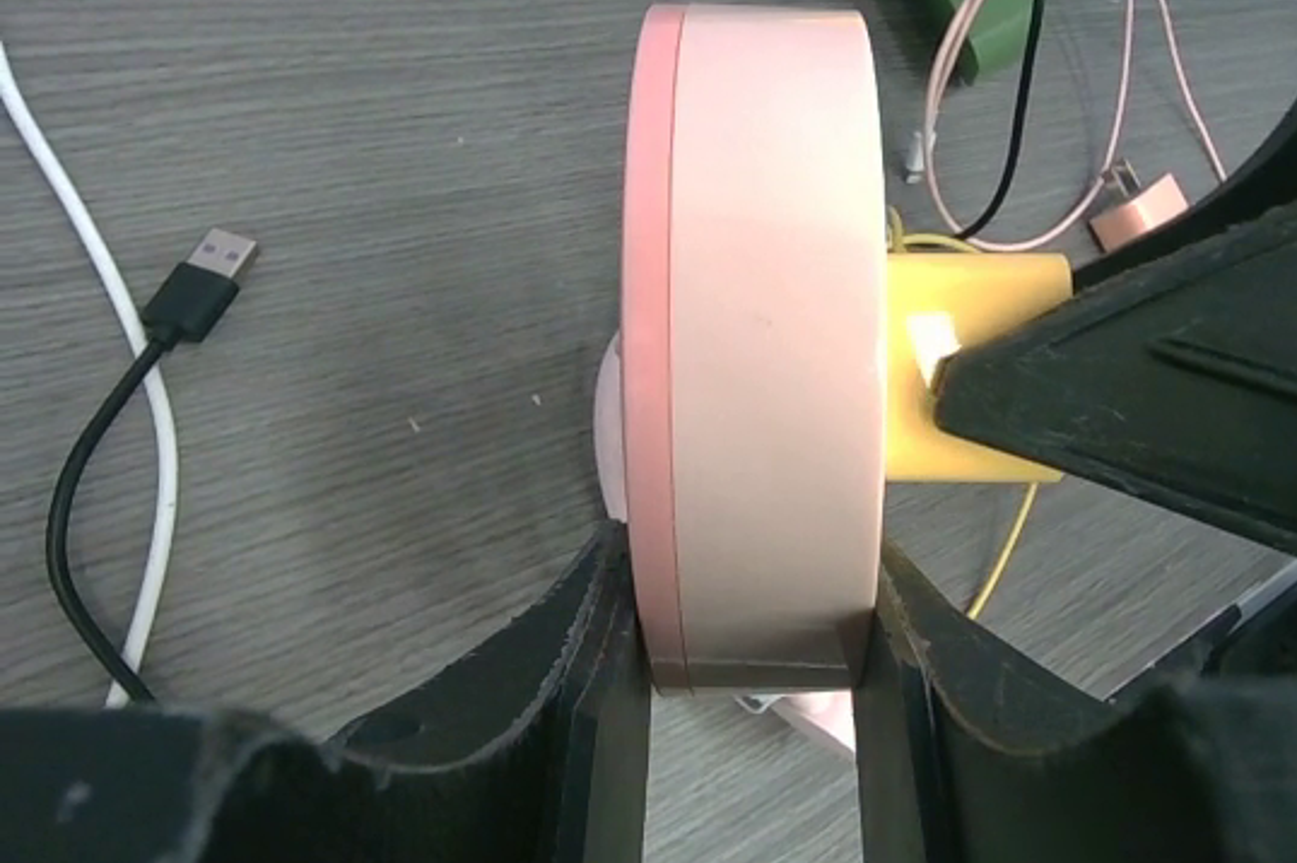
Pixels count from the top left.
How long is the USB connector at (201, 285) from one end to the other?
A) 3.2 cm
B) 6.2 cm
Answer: A
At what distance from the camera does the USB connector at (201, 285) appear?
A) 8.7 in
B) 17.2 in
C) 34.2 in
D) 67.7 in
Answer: A
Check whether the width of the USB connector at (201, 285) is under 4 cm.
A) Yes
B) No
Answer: A
